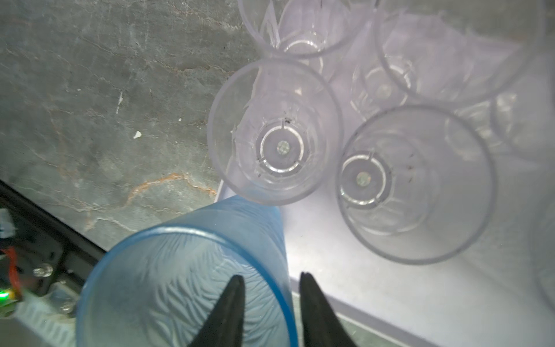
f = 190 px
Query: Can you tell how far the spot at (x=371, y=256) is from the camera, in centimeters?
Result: 19.5 centimeters
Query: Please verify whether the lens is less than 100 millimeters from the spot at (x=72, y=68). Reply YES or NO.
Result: NO
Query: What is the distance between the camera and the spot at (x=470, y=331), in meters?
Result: 0.183 meters
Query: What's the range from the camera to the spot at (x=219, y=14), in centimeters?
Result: 22.0 centimeters
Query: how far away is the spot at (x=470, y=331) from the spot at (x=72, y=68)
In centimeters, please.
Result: 51.3 centimeters
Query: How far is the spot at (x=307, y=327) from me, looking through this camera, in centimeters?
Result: 7.1 centimeters
